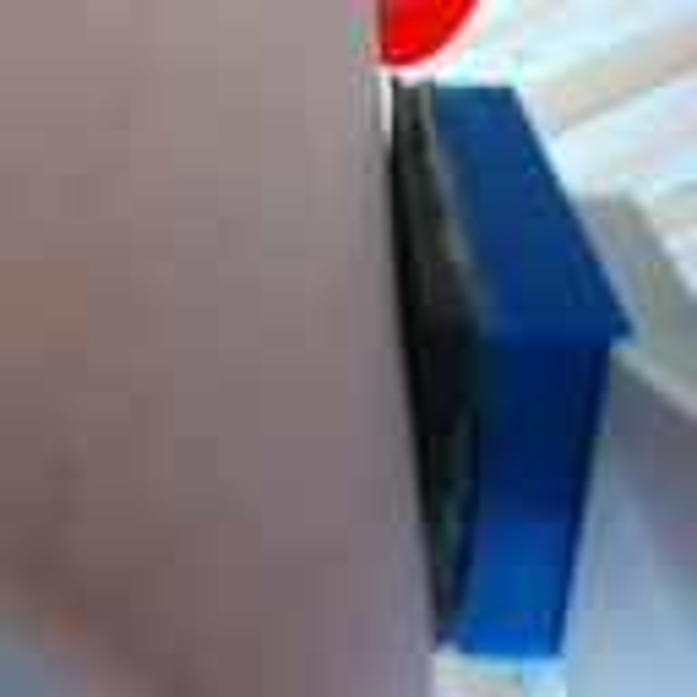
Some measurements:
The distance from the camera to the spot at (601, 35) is 48.0 centimeters.
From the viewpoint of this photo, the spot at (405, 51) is 45.3 centimeters away.
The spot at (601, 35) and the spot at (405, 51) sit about 14.4 centimeters from each other.
